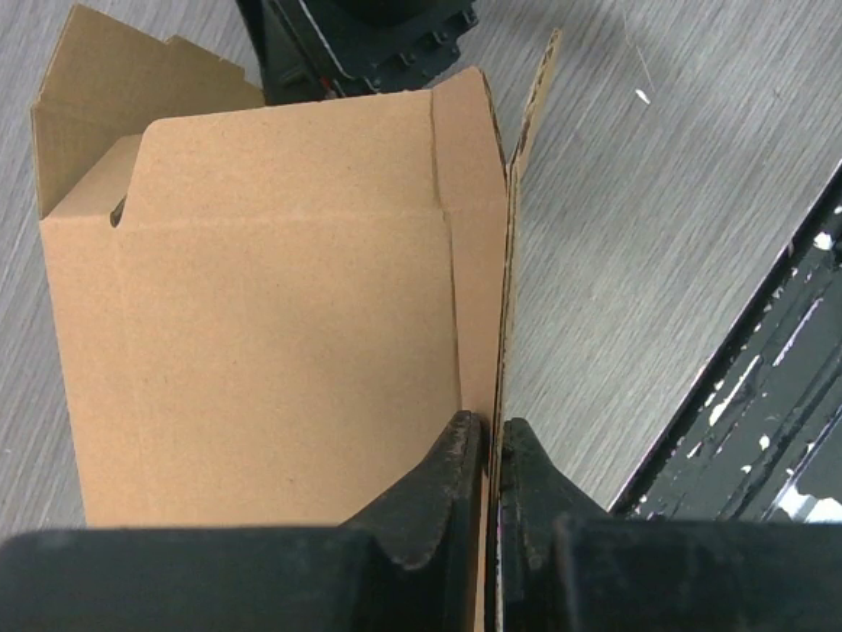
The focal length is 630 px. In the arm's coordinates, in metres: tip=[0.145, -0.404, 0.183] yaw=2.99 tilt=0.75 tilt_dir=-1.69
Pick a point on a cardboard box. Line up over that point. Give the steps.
Cardboard box: pixel (281, 239)
Spot straight below the gripper: (501, 347)
Error right in the image ≈ -0.053 m
Error up in the image ≈ 0.044 m
Image right, in the arm's axes = (cos(yaw), sin(yaw)) = (cos(2.99), sin(2.99)) = (-0.989, 0.151)
Image up, in the arm's axes = (-sin(yaw), cos(yaw)) = (-0.151, -0.989)
Move = error right · image right + error up · image up = -0.053 · (-0.989, 0.151) + 0.044 · (-0.151, -0.989) = (0.046, -0.052) m
New position = tip + move = (0.145, -0.404) + (0.046, -0.052) = (0.191, -0.456) m
Length of the move = √(0.046² + (-0.052)²) = 0.069 m
Lined up to begin with (within 0.02 m)? 0.069 ≥ 0.02, so no
